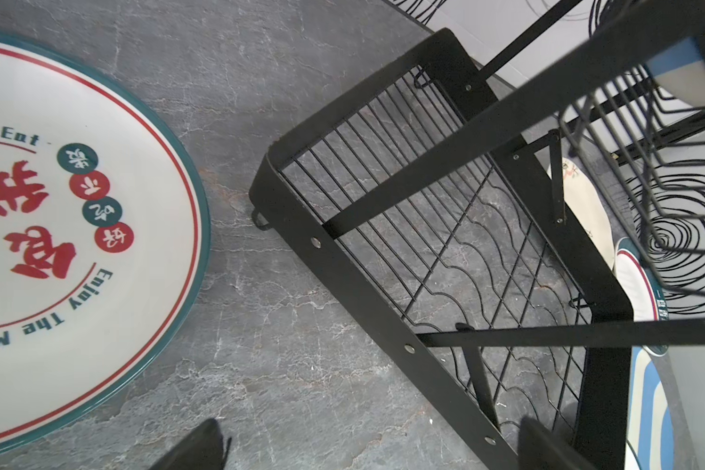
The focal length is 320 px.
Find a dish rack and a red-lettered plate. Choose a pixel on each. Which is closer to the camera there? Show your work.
Dish rack: at (408, 193), depth ~ 13.4 cm
Red-lettered plate: at (66, 215), depth ~ 18.1 cm
Comparison: 13.4 < 18.1
Answer: dish rack
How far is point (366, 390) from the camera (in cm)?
25.8
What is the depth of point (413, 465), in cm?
26.5
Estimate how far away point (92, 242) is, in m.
0.184
